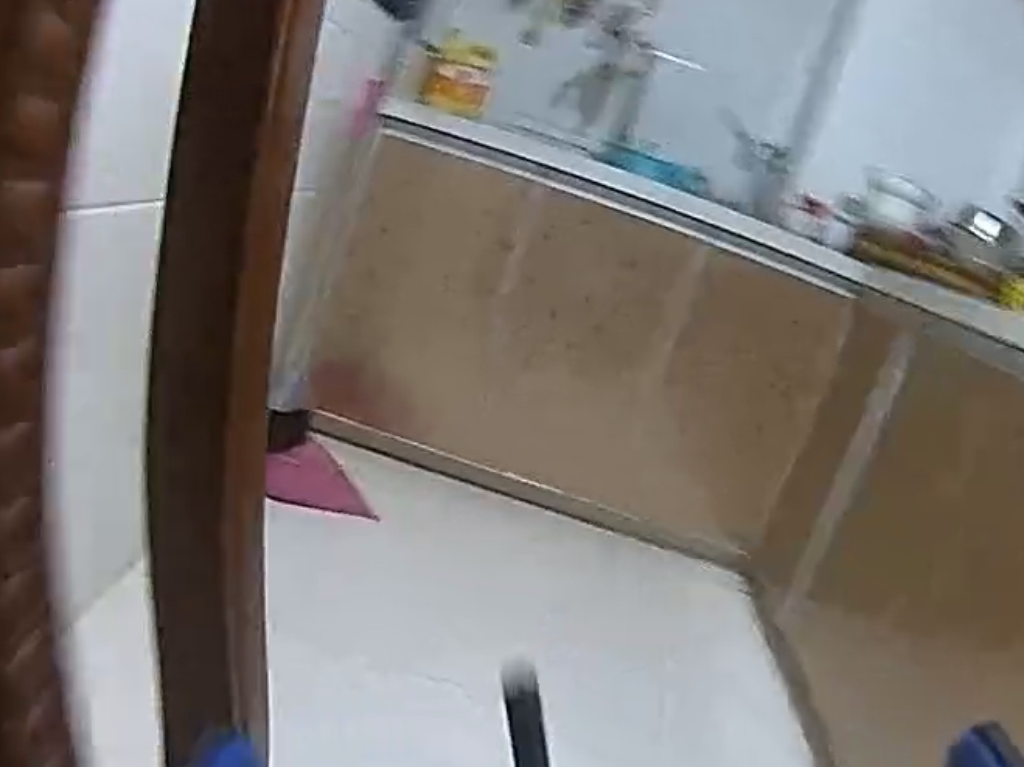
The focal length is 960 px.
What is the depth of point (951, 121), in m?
2.156
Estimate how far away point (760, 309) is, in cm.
211.4
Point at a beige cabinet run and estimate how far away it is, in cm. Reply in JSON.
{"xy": [504, 322], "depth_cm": 212.8}
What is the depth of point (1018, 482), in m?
1.204
